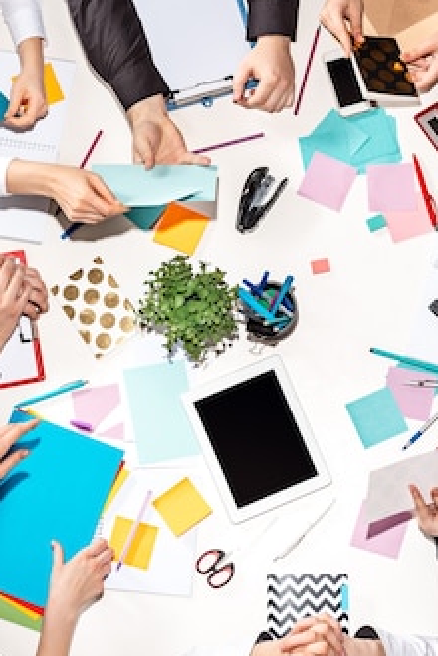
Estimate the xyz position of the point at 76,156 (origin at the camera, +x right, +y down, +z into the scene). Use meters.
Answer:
(-0.27, -0.33, 2.04)

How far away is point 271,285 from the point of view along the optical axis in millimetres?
1938

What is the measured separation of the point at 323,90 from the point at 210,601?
0.96 meters

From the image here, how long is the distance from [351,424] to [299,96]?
632 mm

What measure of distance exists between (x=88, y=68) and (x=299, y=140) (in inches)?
17.1

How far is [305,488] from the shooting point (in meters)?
1.87

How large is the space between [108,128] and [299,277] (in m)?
0.47

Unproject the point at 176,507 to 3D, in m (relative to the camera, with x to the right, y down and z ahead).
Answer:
(-0.07, 0.31, 1.88)

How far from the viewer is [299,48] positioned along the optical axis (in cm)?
207

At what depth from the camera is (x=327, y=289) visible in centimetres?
195

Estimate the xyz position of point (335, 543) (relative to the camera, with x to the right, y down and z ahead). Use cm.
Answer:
(20, 37, 186)

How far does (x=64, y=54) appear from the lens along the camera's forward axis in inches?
82.0

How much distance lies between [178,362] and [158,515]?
10.6 inches

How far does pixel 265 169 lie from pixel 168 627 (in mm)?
820

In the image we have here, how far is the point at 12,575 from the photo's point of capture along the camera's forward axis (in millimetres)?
1876

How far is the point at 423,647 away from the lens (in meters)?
1.78

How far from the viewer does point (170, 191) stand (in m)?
1.90

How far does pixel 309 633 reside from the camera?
1757 millimetres
